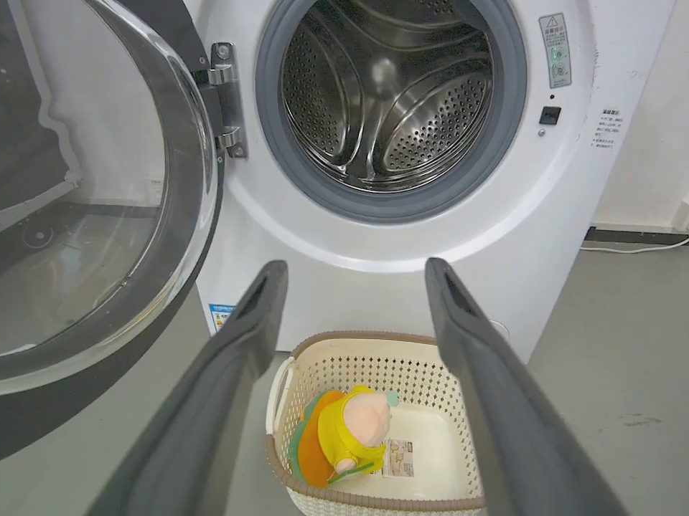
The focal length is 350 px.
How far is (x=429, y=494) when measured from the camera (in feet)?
1.615

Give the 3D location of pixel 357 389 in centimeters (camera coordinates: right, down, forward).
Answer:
(1.8, 19.5, 52.0)

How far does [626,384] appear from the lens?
640 millimetres

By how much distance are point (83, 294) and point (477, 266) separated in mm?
488

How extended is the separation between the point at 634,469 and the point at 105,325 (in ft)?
2.454

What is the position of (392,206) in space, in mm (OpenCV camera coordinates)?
(70, -76, 520)

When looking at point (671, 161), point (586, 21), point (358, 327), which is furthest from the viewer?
point (671, 161)

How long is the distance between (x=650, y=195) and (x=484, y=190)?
86.5 centimetres

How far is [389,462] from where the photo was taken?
52.8 centimetres

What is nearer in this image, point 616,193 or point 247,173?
point 247,173

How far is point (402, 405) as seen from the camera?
60.0 centimetres

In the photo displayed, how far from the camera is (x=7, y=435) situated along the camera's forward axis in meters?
0.301

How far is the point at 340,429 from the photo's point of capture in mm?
454

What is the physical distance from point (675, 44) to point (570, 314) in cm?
71.1

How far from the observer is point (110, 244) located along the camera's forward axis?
354mm

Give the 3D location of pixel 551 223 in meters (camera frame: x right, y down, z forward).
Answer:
(0.293, -0.048, 0.477)

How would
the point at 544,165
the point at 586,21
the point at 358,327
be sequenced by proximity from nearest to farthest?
1. the point at 586,21
2. the point at 544,165
3. the point at 358,327

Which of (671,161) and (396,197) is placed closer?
(396,197)

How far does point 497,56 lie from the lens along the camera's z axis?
0.395 m

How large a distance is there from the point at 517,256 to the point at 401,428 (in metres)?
0.333

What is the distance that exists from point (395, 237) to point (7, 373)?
439mm

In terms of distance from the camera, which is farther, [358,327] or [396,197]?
[358,327]

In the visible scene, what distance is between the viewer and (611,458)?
53.0 centimetres
